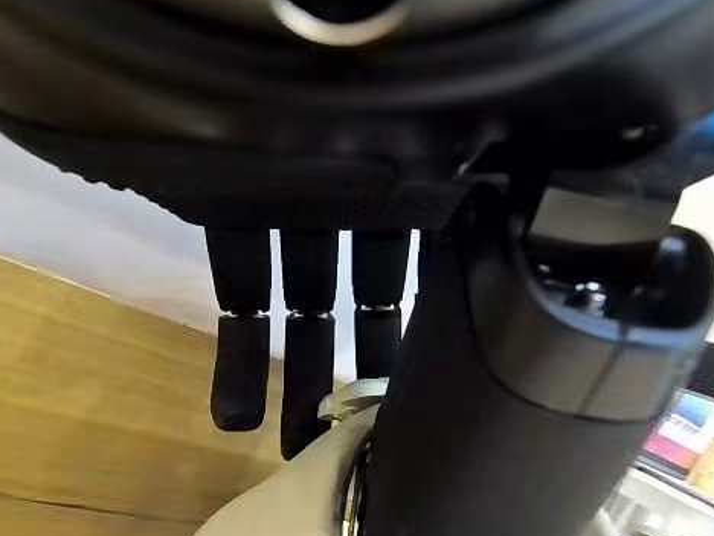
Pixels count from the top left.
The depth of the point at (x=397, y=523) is 7.2 centimeters.
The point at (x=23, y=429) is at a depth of 13.9 centimeters.
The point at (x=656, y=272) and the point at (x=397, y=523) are 5.3 centimeters apart.
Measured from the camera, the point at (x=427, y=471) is 6.3 centimeters away.
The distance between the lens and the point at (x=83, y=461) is 14.7 centimeters.
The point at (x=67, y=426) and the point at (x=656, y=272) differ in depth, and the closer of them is the point at (x=656, y=272).
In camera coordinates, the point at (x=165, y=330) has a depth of 17.0 centimeters.
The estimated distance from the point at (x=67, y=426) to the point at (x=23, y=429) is 1.2 centimeters.
